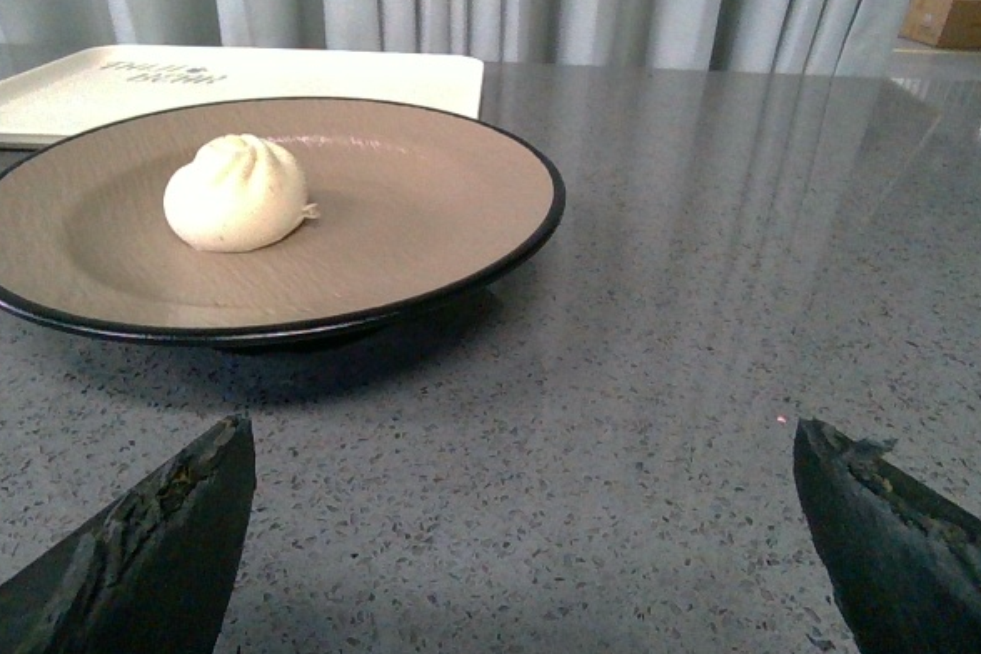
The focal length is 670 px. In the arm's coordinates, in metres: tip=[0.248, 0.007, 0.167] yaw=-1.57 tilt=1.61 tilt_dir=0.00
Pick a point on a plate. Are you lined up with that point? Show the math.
Plate: at (439, 201)
Spot straight below the gripper: below the picture
Gap right in the picture ≈ -0.016 m
Gap up in the picture ≈ 0.204 m
Picture right, in the arm's axes = (cos(yaw), sin(yaw)) = (cos(-1.57), sin(-1.57)) = (0.001, -1.000)
Picture up, in the arm's axes = (-sin(yaw), cos(yaw)) = (1.000, 0.001)
Move = gap right × picture right + gap up × picture up = -0.016 × (0.001, -1.000) + 0.204 × (1.000, 0.001) = (0.204, 0.016) m
Target = tip + move = (0.248, 0.007) + (0.204, 0.016) = (0.452, 0.023) m
Distance to move = √(0.204² + 0.016²) = 0.205 m
Lined up (within 0.02 m)? 0.205 ≥ 0.02, so no
